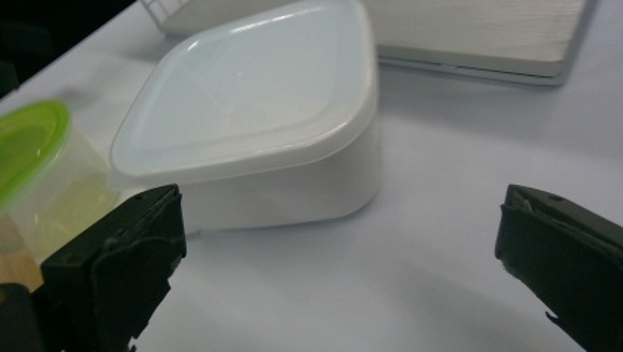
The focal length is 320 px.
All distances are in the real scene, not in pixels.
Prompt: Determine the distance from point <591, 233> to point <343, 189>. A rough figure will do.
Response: 9 centimeters

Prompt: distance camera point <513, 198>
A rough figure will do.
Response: 8 centimeters

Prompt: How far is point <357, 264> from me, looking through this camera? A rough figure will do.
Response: 15 centimeters

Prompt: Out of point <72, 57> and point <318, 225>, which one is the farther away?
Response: point <72, 57>

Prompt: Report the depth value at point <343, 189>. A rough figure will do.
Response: 15 centimeters

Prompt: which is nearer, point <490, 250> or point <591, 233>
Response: point <591, 233>

